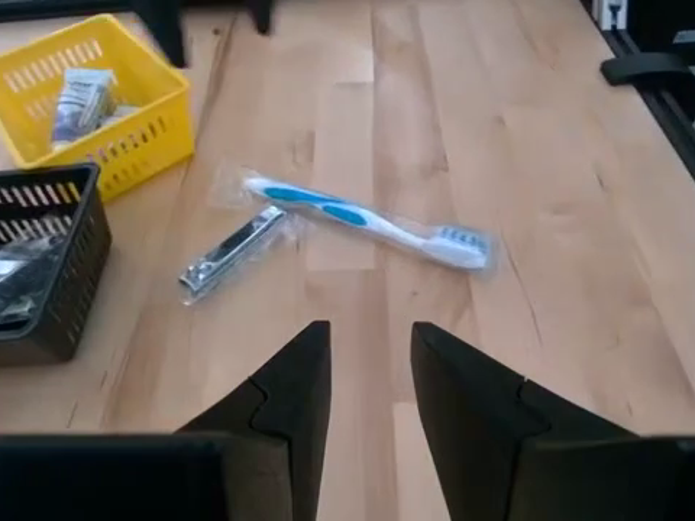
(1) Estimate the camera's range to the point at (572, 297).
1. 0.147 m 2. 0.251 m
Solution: 2
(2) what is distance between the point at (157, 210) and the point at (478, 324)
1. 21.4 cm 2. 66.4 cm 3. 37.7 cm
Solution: 1
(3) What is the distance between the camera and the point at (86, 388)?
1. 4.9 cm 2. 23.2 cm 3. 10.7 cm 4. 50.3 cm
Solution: 2
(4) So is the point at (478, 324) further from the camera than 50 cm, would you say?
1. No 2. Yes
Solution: 1
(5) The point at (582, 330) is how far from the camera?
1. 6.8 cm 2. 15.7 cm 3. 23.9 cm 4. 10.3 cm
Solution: 3
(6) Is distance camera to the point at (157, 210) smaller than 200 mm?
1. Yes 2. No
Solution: 2
